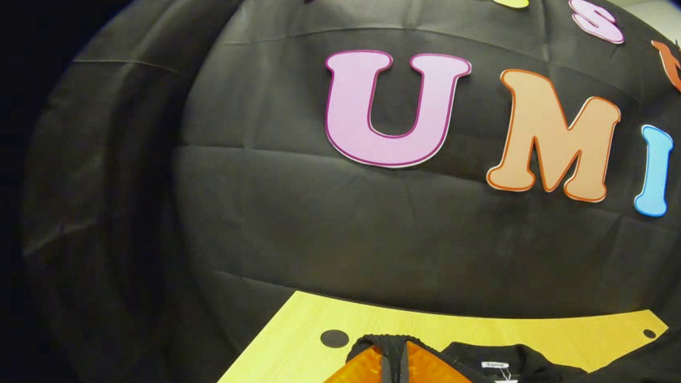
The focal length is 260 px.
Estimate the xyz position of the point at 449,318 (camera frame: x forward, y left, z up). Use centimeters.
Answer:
(43.1, -21.3, -29.7)

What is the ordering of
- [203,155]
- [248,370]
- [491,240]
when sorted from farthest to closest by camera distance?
[203,155] > [491,240] > [248,370]

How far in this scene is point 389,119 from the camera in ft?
1.678

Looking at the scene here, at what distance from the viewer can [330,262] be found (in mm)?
574

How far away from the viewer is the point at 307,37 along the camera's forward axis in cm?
55.3

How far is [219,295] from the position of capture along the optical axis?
2.180 feet

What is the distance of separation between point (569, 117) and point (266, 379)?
31.65 inches

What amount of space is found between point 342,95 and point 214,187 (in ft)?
1.378

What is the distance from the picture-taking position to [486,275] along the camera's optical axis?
0.480m

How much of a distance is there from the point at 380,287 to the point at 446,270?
160 mm

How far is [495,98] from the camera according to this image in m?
0.428

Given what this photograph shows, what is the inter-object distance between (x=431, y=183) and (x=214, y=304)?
0.749m

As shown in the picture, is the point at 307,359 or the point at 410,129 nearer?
the point at 307,359

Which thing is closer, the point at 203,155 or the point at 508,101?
the point at 508,101

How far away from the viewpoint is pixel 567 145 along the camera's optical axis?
0.379 m

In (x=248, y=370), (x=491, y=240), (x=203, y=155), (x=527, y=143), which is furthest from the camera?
(x=203, y=155)

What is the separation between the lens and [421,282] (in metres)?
0.525

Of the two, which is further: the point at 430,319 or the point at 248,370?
the point at 430,319

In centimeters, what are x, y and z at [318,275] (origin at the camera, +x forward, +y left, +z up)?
(58.5, 5.9, -22.5)

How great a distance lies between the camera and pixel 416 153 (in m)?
0.495

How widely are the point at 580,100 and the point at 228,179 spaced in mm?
879

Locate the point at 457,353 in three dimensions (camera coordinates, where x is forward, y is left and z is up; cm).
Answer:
(30.8, -17.9, -30.2)

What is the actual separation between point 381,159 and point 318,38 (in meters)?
0.403
